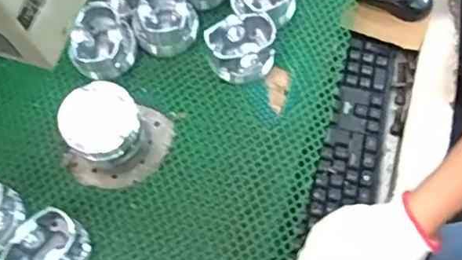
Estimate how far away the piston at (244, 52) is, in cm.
68.3
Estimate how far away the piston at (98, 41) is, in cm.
69.3
